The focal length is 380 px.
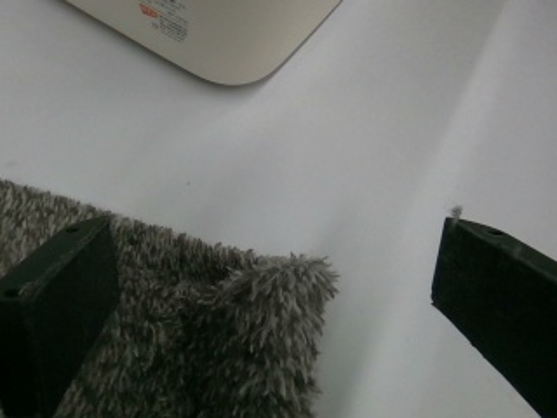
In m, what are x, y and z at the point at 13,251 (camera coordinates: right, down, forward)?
(-0.099, 0.016, 0.131)

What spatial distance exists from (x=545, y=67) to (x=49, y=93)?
301 mm

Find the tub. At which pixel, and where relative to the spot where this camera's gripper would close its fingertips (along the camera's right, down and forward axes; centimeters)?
(221,42), offset (-2.5, -8.4, 5.7)

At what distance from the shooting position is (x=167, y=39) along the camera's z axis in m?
0.183

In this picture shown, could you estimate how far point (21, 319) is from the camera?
0.189 ft

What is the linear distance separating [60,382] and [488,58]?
11.29 inches

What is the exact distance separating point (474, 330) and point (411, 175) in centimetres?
13.1

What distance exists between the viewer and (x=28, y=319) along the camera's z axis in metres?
0.058

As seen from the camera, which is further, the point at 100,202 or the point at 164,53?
the point at 164,53

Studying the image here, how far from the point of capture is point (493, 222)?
0.198 metres

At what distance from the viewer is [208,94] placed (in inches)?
7.92

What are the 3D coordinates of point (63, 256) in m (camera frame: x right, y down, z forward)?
(-0.042, 0.009, 0.071)

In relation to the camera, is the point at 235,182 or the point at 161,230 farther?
the point at 235,182

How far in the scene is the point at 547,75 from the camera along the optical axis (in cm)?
25.6

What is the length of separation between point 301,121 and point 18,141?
5.58 inches

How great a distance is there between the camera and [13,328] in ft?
0.189

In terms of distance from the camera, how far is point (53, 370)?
0.064 metres

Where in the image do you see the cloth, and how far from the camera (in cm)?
(136,321), 12.7 cm

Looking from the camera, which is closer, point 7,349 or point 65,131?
point 7,349
